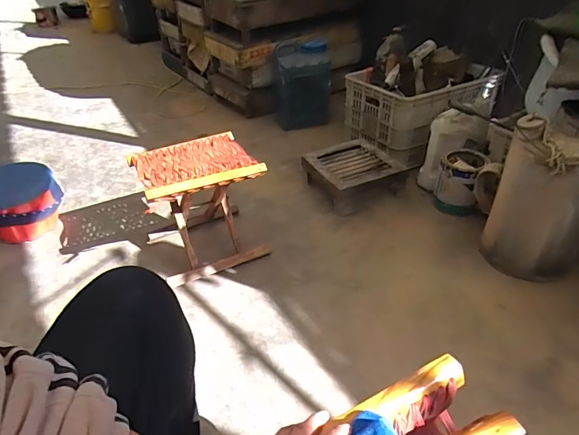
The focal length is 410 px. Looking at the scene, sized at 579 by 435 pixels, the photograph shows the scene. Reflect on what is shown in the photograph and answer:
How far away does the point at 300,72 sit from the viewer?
1711mm

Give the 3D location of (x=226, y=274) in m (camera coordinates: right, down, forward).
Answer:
(-0.178, 0.159, 1.142)

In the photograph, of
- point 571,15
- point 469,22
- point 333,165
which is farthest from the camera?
point 469,22

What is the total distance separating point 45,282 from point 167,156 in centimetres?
50.3

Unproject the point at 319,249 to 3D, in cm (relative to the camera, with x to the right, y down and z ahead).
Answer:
(8.5, 9.3, 121.3)

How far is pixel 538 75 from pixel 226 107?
4.390 ft

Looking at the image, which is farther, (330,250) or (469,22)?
(469,22)

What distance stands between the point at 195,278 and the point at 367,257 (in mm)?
483

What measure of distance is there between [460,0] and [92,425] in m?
1.803

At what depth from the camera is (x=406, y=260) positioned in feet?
3.790

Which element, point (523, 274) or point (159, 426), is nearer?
point (159, 426)

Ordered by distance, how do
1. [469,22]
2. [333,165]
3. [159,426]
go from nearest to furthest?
1. [159,426]
2. [333,165]
3. [469,22]

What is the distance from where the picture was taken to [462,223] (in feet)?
4.229

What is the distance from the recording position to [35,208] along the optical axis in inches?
47.63

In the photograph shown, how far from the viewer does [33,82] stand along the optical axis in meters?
2.378

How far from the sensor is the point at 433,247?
119.4 cm

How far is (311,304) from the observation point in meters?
1.063

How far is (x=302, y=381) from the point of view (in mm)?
895

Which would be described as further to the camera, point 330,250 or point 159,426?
point 330,250

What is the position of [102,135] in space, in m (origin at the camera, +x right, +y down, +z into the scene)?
(-0.849, -0.369, 1.819)

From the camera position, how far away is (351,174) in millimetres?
1353

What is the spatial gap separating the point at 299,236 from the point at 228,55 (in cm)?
103.0

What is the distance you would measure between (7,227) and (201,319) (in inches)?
27.25
